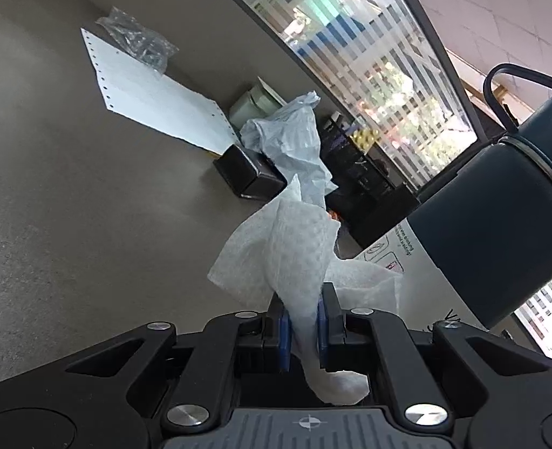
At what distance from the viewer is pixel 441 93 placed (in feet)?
2.289

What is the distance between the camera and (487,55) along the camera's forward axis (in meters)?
3.679

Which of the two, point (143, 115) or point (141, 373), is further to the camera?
point (143, 115)

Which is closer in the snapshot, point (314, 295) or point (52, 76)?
point (314, 295)

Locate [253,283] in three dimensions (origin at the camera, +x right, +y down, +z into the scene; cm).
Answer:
(-0.8, 2.1, 14.6)

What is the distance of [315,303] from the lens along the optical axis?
0.405ft

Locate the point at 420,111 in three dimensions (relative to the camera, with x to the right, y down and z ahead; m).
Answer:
(0.275, -0.216, 0.714)

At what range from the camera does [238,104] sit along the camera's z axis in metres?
0.531

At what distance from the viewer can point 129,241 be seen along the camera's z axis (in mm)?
206

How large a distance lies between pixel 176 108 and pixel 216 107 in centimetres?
12.7

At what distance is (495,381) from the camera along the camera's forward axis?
0.211 feet

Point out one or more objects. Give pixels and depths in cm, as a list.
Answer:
- crumpled white wipe (278, 257): 12.7 cm
- dark blue container (516, 219): 13.1 cm

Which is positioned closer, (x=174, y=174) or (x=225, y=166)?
(x=174, y=174)

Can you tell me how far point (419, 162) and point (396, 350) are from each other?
80.1cm

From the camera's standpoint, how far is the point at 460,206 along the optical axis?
0.483 ft

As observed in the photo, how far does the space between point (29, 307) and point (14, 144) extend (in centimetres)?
9.3

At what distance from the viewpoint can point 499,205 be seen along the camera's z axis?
0.135m

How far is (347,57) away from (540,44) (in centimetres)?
309.2
